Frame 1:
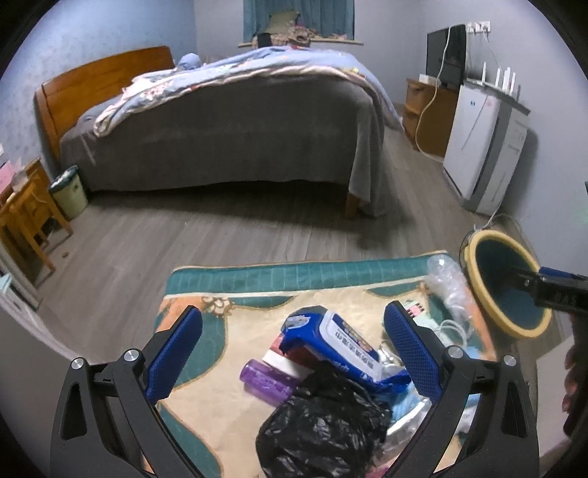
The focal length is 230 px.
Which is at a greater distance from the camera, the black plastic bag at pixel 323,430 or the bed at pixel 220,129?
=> The bed
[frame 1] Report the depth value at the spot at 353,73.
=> Approx. 49.7 centimeters
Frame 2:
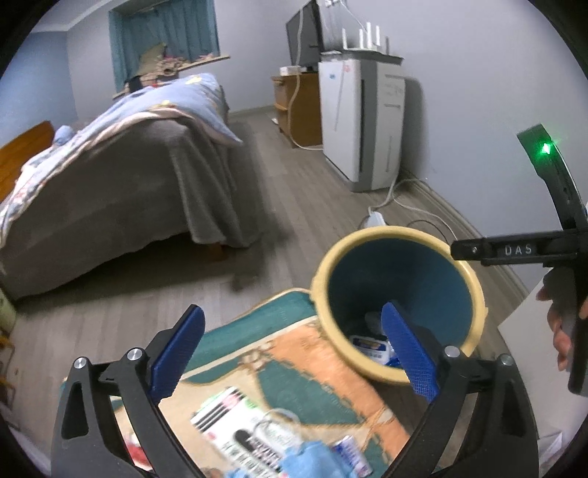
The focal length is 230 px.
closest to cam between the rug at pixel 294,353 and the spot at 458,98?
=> The rug at pixel 294,353
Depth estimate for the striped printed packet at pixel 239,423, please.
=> Approx. 17.6 centimeters
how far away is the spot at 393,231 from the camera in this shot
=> Approx. 35.8 centimeters
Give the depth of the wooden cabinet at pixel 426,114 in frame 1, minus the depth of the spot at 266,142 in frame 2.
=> -45.0 centimeters
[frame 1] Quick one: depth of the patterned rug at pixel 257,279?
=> Approx. 33.2 centimeters
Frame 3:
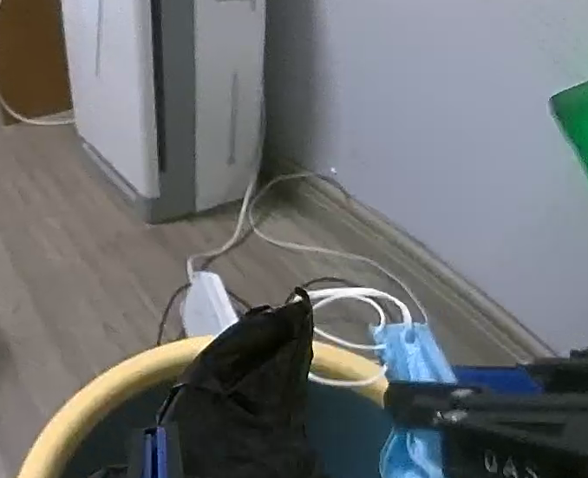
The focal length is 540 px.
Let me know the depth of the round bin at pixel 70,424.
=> Approx. 25.9 centimeters
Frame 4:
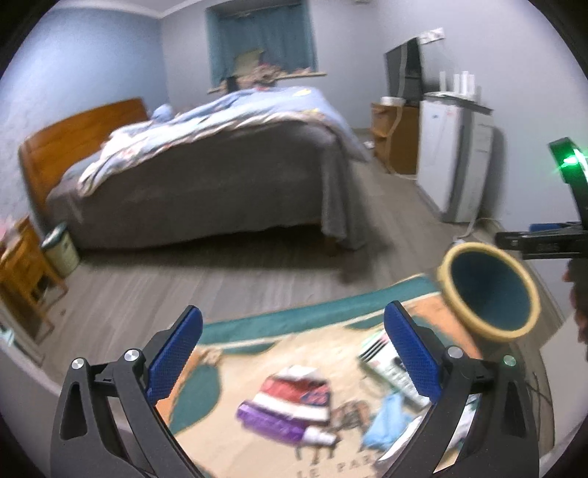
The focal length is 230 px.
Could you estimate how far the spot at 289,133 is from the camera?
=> Approx. 61.4 centimeters
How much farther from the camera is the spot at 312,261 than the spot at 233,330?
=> Approx. 47.3 centimeters
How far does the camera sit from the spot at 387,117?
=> Approx. 124.7 centimeters
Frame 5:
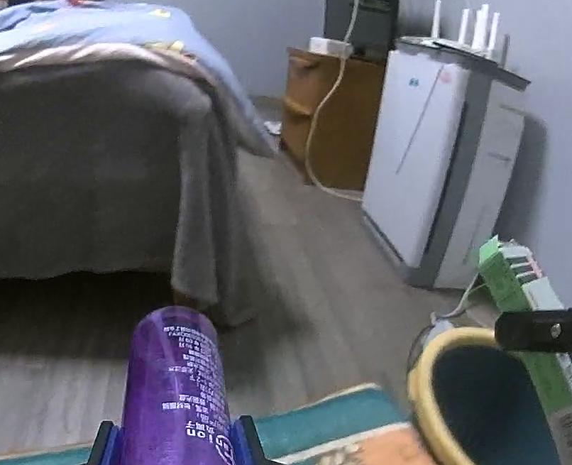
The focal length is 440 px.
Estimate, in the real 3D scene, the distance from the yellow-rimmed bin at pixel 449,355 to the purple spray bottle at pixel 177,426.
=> Approx. 43.8 centimeters
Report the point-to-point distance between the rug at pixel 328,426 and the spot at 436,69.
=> Approx. 90.3 centimeters
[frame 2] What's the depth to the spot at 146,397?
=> Approx. 4.4 centimeters
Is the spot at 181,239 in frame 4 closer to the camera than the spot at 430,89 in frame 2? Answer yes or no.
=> No
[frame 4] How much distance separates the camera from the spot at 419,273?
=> Approx. 70.9 centimeters
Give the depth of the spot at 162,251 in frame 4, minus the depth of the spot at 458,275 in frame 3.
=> 19.2 centimeters
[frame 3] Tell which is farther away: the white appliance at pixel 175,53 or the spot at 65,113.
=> The spot at 65,113
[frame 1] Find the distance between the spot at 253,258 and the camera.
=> Approx. 67.4 centimeters
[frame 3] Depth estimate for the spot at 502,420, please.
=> Approx. 12.8 centimeters
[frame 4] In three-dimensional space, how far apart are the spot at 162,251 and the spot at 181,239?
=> Approx. 20.5 centimeters
